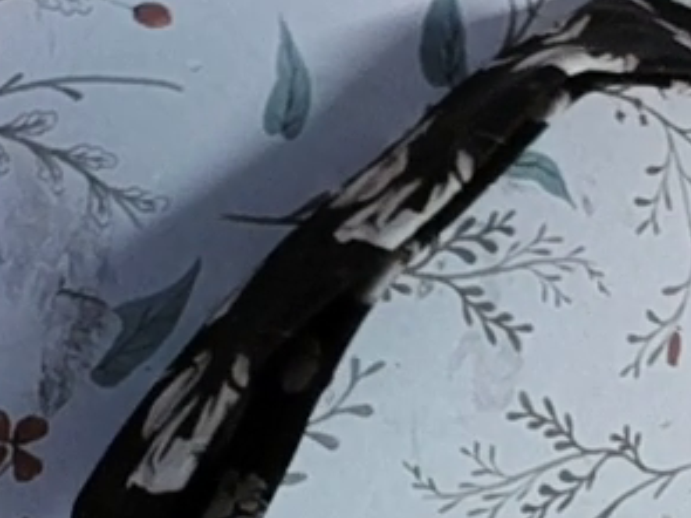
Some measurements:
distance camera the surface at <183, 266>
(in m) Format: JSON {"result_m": 0.159}
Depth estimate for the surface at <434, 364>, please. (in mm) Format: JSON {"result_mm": 187}
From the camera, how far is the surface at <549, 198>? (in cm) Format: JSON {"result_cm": 20.6}
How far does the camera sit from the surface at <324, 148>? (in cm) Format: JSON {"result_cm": 17.4}
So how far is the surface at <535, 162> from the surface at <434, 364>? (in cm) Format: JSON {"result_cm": 5.9}
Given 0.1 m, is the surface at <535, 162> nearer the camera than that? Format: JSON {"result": false}
